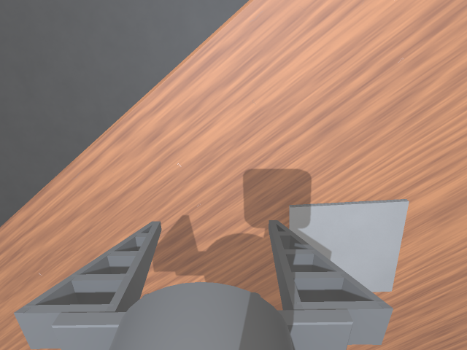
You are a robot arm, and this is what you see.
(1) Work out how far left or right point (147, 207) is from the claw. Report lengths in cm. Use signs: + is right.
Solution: -6.3
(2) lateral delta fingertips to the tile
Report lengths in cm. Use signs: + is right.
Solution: 11.8
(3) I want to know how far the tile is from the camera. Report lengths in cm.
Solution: 23.9
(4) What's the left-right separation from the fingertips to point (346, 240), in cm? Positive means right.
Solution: 11.0
